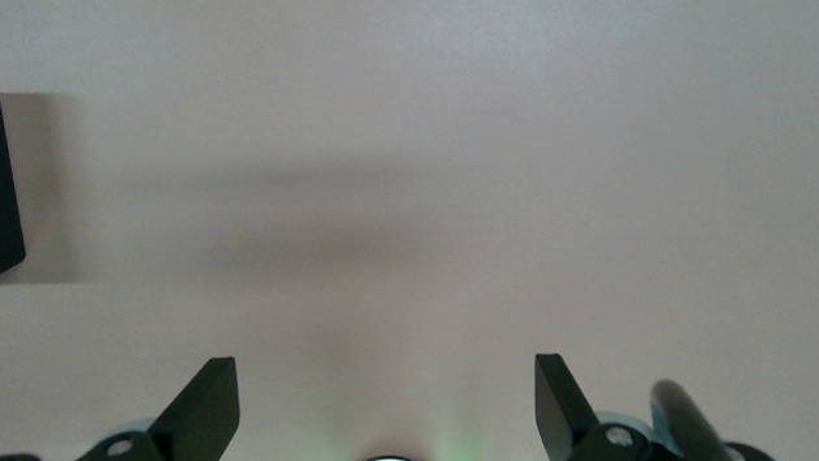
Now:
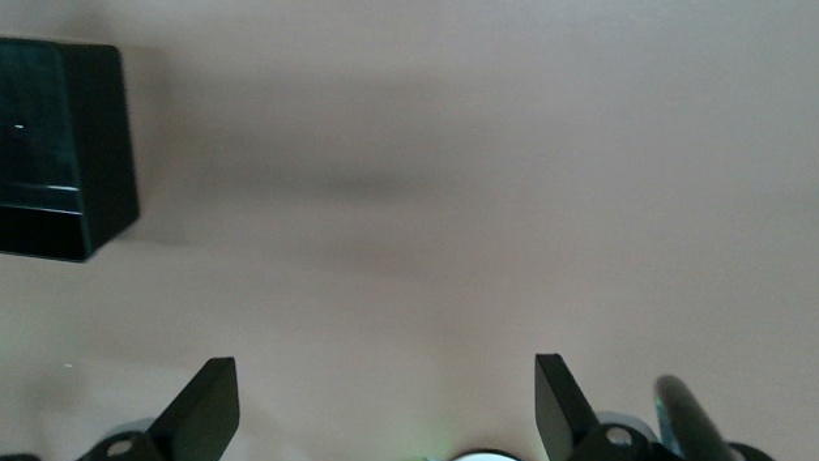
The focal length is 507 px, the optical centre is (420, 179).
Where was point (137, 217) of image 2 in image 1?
[23, 258]
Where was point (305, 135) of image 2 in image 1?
[186, 167]
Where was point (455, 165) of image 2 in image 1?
[323, 183]
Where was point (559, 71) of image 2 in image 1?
[402, 95]
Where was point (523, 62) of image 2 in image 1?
[371, 89]
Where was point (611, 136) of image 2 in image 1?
[453, 147]
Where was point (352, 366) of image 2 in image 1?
[246, 388]
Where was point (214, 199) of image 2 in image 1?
[102, 234]
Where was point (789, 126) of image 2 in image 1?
[591, 128]
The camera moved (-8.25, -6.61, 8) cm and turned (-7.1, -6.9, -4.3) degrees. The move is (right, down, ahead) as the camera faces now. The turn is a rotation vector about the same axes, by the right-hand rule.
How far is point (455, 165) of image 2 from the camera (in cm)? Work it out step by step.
In image 1: (323, 183)
Lens distortion: small
Without the rotation = (323, 183) rotated by (7.1, 6.9, 4.3) degrees = (387, 115)
Disparity in x = 387 - 455 = -68 px
Pixels from centre = 387 - 420 = -33 px
Depth = (focal length * move right - pixels from centre * move ahead) / disparity = (507 * (-8.25) - (-33) * 8) / (-68) = (-4182.75 - (-264)) / (-68) = -3918.75 / (-68) = 57.6 cm
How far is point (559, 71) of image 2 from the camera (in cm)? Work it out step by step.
In image 1: (402, 95)
Lens distortion: small
Without the rotation = (402, 95) rotated by (7.1, 6.9, 4.3) degrees = (473, 29)
Disparity in x = 473 - 559 = -86 px
Pixels from centre = 473 - 420 = 53 px
Depth = (focal length * move right - pixels from centre * move ahead) / disparity = (507 * (-8.25) - 53 * 8) / (-86) = (-4182.75 - 424) / (-86) = -4606.75 / (-86) = 53.6 cm
